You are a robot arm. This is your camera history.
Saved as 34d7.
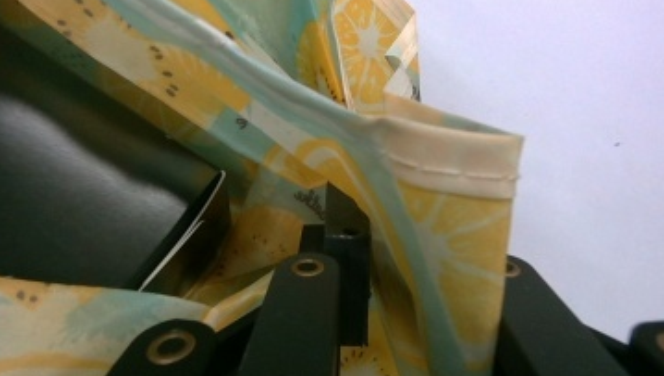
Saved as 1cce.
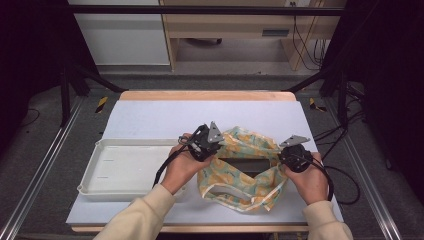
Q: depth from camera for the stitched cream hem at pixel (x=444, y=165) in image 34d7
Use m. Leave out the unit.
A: 0.059
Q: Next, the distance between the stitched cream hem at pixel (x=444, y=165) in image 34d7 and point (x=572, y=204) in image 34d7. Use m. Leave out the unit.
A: 0.170
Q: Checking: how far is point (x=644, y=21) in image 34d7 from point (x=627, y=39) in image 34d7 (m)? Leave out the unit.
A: 0.027
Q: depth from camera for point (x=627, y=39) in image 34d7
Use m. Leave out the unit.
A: 0.244
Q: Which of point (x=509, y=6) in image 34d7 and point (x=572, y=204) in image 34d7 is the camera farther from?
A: point (x=509, y=6) in image 34d7
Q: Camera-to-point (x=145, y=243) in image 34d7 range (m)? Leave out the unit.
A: 0.099
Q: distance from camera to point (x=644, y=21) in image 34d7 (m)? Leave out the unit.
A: 0.254
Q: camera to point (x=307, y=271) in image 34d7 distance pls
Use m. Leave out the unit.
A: 0.075
